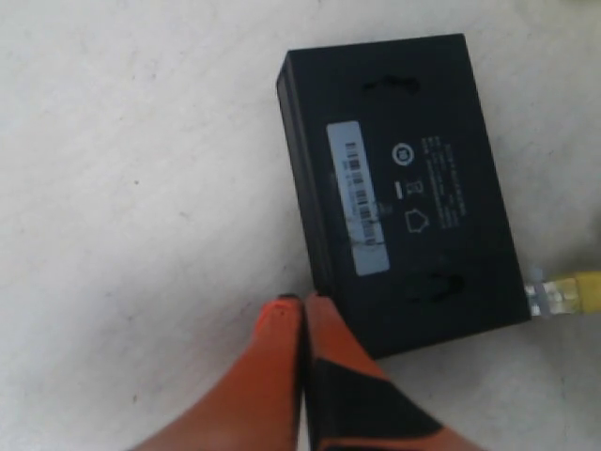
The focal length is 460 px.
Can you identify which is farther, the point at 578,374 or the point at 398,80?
the point at 578,374

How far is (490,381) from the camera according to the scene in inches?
5.73

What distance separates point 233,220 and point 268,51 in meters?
0.054

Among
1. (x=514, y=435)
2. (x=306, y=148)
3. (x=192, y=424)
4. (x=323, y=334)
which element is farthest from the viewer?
(x=514, y=435)

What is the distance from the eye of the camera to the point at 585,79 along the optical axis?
166mm

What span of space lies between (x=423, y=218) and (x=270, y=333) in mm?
52

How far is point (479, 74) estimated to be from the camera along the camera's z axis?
158 mm

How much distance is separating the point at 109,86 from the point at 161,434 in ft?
0.339

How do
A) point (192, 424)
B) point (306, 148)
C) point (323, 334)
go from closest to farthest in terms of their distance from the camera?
point (192, 424), point (323, 334), point (306, 148)

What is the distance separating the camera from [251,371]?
80 mm

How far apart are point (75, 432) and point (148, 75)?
0.099 meters

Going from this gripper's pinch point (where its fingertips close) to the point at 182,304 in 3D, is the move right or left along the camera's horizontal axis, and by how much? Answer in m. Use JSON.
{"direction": "left", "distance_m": 0.034}

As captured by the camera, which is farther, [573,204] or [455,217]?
[573,204]

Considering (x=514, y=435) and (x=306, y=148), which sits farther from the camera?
(x=514, y=435)

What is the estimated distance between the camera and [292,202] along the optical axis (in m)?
0.140

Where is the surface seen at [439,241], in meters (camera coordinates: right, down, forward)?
(0.037, 0.009, 0.121)

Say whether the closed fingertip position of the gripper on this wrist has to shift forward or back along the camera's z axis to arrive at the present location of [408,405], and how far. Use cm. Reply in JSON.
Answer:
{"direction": "back", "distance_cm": 5.0}

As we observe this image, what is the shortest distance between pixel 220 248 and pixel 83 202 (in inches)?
1.55

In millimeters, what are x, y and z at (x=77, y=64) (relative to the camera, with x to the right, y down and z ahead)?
(-63, -40, 133)

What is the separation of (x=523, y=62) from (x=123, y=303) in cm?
15.1

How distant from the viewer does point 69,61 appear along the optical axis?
0.133 m

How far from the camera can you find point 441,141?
0.408ft

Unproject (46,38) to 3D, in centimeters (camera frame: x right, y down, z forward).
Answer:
(-7.2, -4.7, 13.2)

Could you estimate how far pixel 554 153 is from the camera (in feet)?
0.525

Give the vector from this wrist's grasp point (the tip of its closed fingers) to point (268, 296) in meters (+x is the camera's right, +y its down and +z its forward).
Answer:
(-0.011, -0.005, 0.016)

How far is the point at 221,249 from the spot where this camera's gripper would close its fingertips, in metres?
0.034

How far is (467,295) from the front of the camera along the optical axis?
121 millimetres
